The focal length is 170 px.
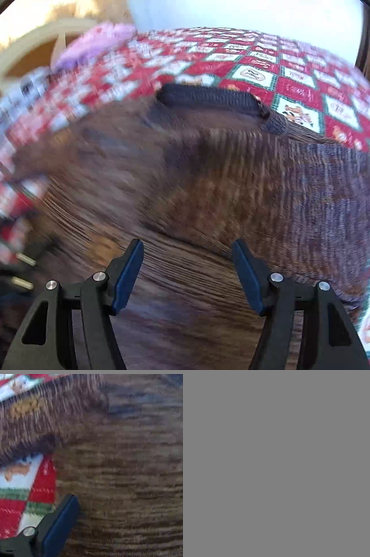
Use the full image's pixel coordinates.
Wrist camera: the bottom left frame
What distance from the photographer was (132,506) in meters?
0.119

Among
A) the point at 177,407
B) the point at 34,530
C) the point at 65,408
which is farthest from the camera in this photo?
the point at 65,408

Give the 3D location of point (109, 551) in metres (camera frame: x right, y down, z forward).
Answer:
(0.009, 0.058, 0.104)

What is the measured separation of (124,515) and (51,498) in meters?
0.062

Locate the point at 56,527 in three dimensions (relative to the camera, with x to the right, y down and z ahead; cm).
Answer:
(-2.0, 3.3, 8.6)

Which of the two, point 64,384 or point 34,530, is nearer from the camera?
point 34,530

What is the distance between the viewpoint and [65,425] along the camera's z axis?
181 mm

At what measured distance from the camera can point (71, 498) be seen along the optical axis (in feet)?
0.365

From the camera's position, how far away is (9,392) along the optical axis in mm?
267

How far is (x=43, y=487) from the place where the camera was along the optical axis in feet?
0.495

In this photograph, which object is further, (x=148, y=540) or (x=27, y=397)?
(x=27, y=397)

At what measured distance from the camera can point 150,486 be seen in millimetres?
125

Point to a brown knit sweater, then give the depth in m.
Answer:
(154, 469), 0.132 m

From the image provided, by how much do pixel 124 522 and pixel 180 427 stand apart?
0.111 meters

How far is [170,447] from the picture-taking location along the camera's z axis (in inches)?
5.56

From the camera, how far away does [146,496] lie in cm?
12.1

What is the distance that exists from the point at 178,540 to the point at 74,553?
0.071 m

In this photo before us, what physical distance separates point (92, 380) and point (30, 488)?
5.85 inches
